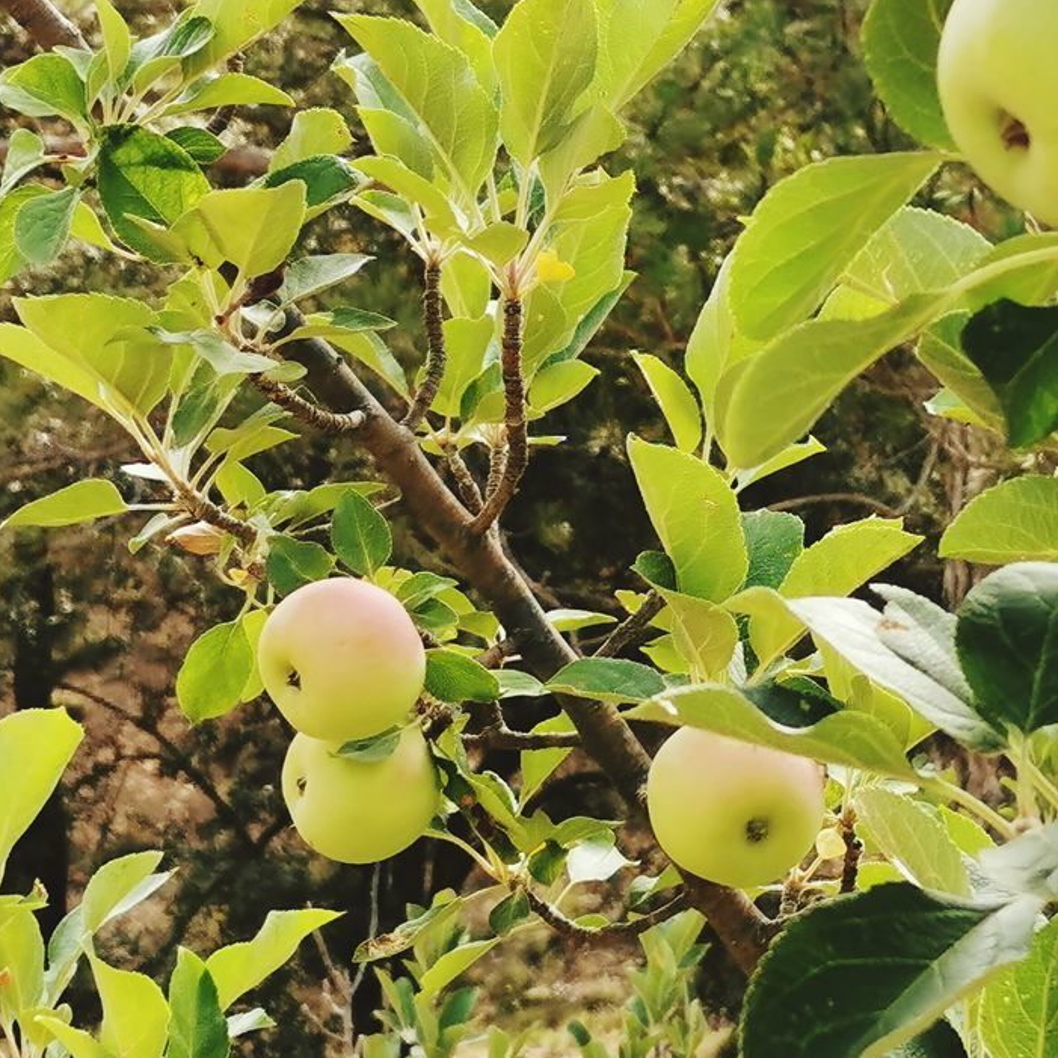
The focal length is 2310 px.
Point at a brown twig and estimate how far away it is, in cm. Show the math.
Pixel: (430, 346)
Opposite edges: (417, 427), (438, 261)
Span in the image = √((438 − 417)² + (427 − 261)²) = 167 px
Actual span ≈ 6.6 cm
Distance from the camera = focal length × actual span ÷ span in the image = 2310 × 6.6 ÷ 167 = 91.3 cm
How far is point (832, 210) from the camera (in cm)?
51.4
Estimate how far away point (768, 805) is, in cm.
79.6
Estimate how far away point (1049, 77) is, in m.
0.45
